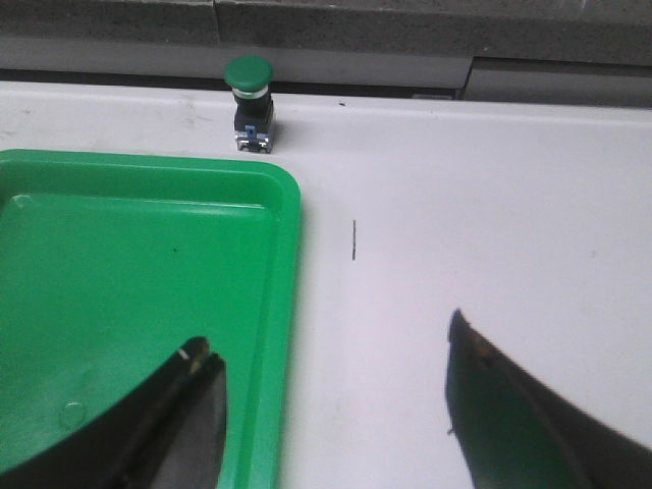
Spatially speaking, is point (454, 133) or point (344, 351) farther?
point (454, 133)

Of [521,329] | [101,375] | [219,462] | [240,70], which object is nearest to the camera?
[219,462]

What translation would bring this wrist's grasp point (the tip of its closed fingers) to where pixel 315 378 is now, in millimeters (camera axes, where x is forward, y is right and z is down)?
(212, -8, 63)

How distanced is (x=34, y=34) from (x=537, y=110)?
45.7cm

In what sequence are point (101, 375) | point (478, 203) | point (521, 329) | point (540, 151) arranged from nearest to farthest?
point (101, 375)
point (521, 329)
point (478, 203)
point (540, 151)

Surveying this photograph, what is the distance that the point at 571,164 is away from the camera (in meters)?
0.441

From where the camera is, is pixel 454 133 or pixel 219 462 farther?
pixel 454 133

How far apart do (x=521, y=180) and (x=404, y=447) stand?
244 mm

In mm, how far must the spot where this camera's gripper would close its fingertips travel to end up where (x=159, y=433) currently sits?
47

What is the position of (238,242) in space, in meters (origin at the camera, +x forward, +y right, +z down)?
(0.385, -0.065, 0.008)

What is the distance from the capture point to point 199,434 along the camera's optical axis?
0.097 metres

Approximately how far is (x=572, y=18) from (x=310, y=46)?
211 mm

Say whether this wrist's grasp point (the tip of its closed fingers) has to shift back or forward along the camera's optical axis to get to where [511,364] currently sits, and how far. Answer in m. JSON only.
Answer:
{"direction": "back", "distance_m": 0.023}

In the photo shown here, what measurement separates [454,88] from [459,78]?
0.49 inches

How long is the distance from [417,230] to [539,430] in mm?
330

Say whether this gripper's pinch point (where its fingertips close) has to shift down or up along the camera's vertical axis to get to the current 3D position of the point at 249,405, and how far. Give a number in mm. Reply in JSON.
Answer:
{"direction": "down", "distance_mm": 75}

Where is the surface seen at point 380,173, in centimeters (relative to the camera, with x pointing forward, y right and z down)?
(43.1, 4.9, -5.1)

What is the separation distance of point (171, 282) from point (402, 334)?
0.555 feet

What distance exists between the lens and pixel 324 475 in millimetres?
297

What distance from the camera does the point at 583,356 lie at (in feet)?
1.123

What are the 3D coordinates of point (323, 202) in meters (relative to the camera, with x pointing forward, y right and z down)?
(0.412, 0.000, -0.025)

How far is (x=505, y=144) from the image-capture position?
1.486 feet

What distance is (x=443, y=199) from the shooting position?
1.366 feet

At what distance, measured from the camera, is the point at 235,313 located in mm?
352

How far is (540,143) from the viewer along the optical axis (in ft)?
1.491

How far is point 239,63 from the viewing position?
39.3 centimetres

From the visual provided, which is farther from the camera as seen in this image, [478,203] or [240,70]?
[478,203]
